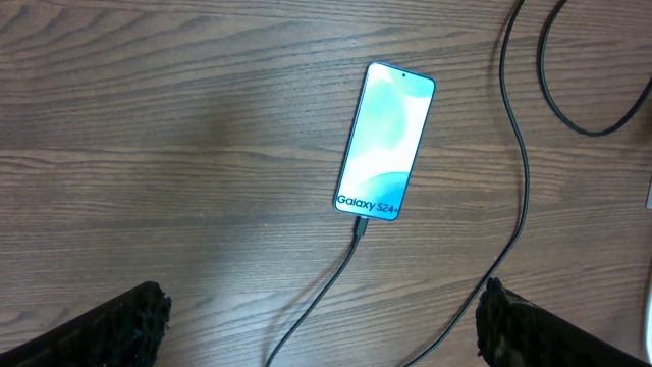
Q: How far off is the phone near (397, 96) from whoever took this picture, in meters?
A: 0.340
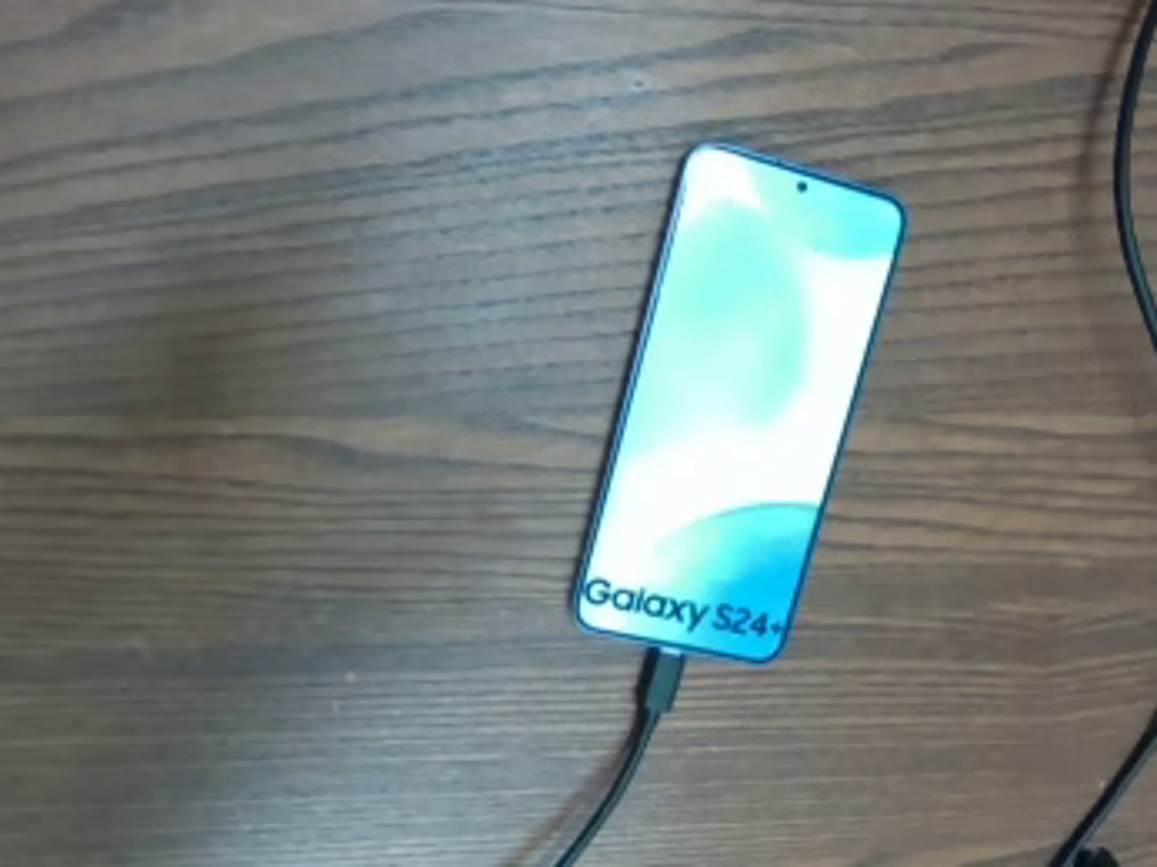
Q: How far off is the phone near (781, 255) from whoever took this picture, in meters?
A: 0.340
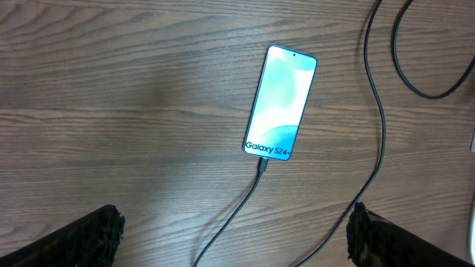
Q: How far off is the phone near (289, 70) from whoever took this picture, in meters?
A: 0.340
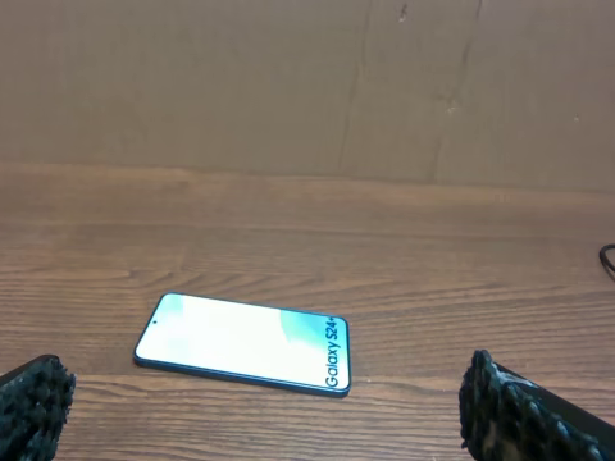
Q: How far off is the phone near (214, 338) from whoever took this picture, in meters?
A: 0.318
